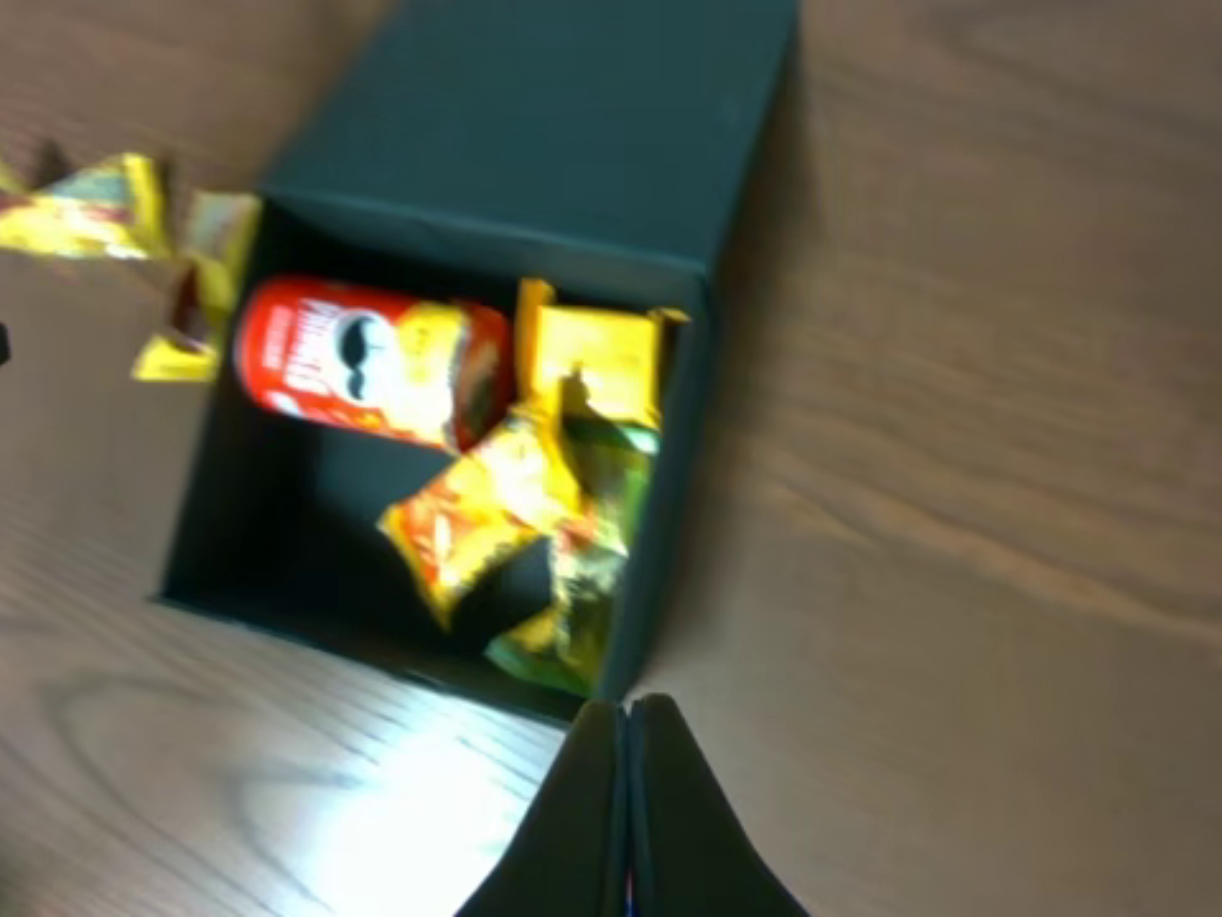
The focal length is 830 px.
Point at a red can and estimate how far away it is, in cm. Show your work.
Position in the image: (378, 360)
Edges: (235, 341), (512, 384)
Size in the image = √((512 − 235)² + (384 − 341)²) = 280 px
True size ≈ 12.0 cm
Depth = focal length × true size ÷ size in the image = 830 × 12.0 ÷ 280 = 35.6 cm
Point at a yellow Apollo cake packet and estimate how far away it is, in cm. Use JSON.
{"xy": [82, 217], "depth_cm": 42.6}
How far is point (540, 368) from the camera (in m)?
0.38
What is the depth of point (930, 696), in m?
0.36
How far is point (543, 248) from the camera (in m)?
0.34
